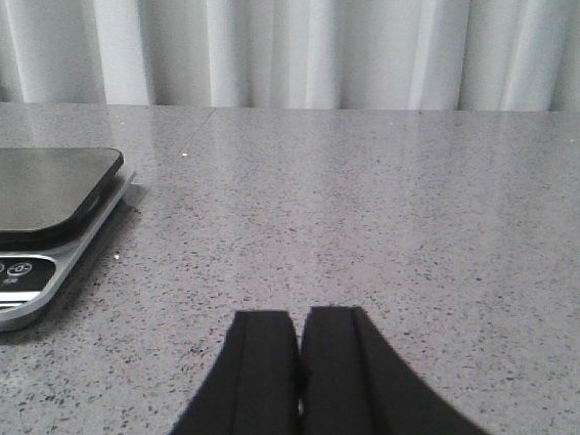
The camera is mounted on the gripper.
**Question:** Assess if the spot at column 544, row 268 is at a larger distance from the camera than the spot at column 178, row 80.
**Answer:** no

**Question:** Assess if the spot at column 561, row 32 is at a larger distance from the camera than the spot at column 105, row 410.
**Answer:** yes

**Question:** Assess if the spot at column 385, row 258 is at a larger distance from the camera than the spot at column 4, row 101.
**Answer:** no

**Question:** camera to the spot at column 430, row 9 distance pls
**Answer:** Depth: 63.3 cm.

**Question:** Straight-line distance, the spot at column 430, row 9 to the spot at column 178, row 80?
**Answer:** ~34.8 cm

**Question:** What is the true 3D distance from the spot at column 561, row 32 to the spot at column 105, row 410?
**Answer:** They're about 67.5 cm apart.

